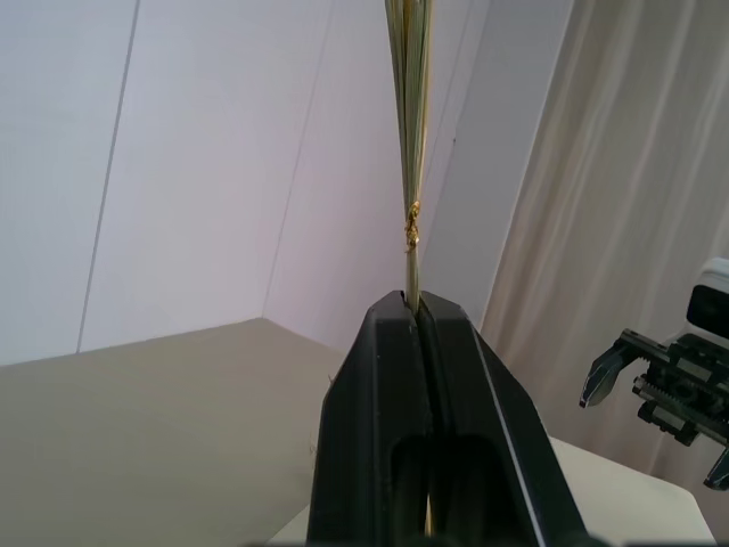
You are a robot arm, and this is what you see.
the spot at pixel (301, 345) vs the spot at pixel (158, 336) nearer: The spot at pixel (158, 336).
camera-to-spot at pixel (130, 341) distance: 26.9 inches.
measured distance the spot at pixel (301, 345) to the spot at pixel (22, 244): 19.3 inches.
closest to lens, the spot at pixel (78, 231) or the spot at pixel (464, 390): The spot at pixel (464, 390).
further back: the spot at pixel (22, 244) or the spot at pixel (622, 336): The spot at pixel (22, 244).
